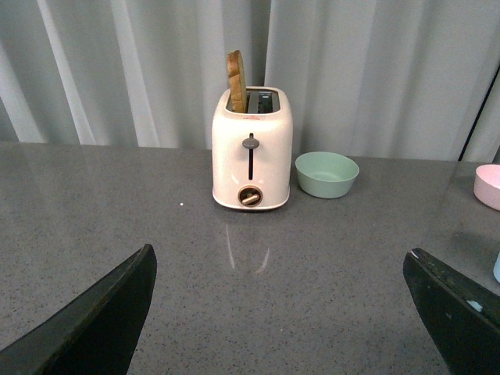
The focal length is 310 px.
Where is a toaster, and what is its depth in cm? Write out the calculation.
Position in the image: (251, 141)
Edge pixels: (212, 148), (291, 148)
Apparent size = 291 - 212 = 79 px
Physical size: about 12.2 cm
Depth = focal length * physical size / apparent size = 310 * 12.2 / 79 = 47.9 cm
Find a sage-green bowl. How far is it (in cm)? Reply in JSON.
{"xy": [326, 173], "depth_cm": 65.0}
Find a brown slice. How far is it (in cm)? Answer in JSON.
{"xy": [235, 60], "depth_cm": 48.5}
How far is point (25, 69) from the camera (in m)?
0.679
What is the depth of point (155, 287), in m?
0.395
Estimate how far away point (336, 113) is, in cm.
69.1
